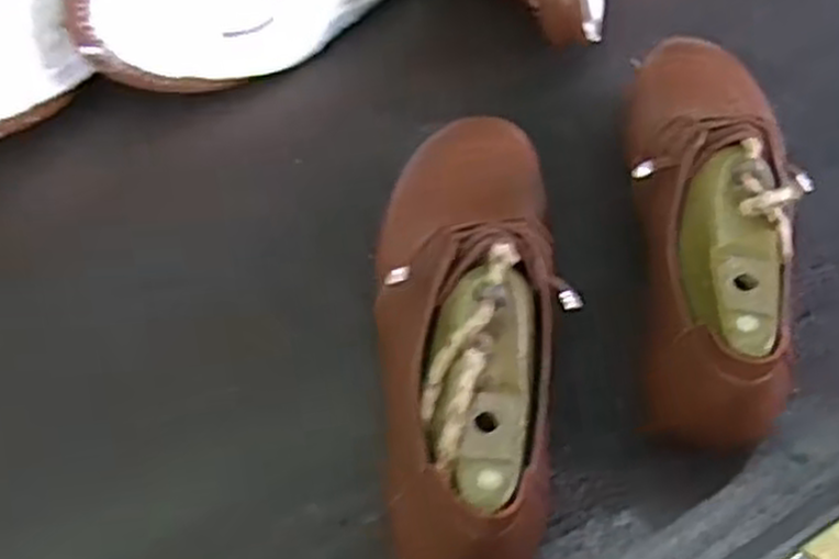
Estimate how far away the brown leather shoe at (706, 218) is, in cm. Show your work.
Opposite edges: (703, 39), (740, 447)
Real size parallel to the image plane ≈ 19.4 cm
Size in the image = √((740 - 703)² + (447 - 39)²) = 410 px
Focal length ≈ 860 px
Distance = focal length · real size / size in the image = 860 · 19.4 / 410 = 40.7 cm
